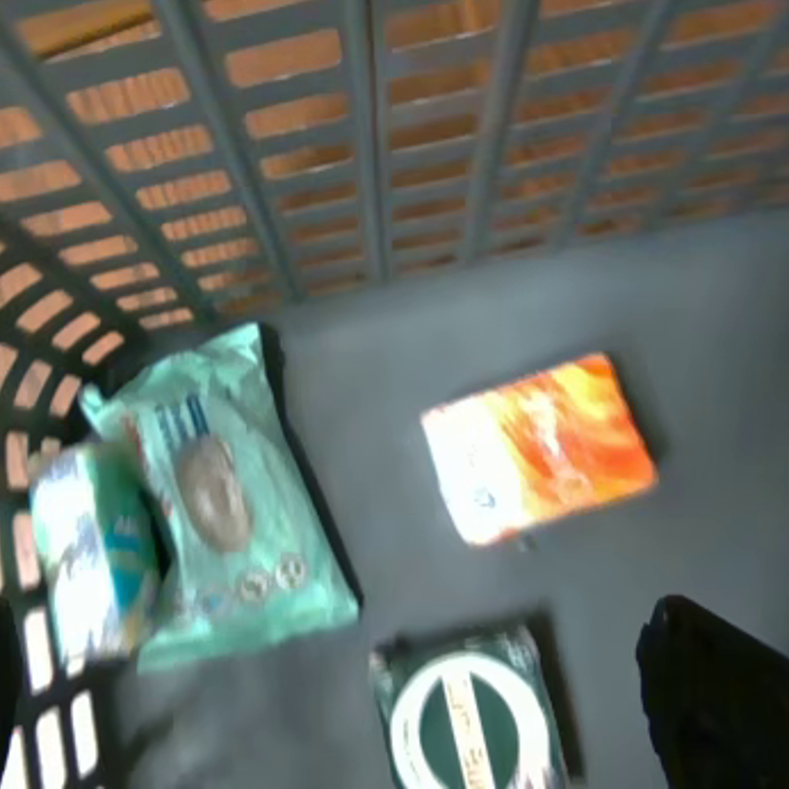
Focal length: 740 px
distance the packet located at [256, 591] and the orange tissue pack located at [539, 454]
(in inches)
4.7 in

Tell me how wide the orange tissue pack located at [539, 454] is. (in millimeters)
54 mm

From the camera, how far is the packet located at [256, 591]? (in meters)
0.277 m

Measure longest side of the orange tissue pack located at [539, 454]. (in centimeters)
7.7 cm

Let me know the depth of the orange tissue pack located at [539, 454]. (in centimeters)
28.5 cm

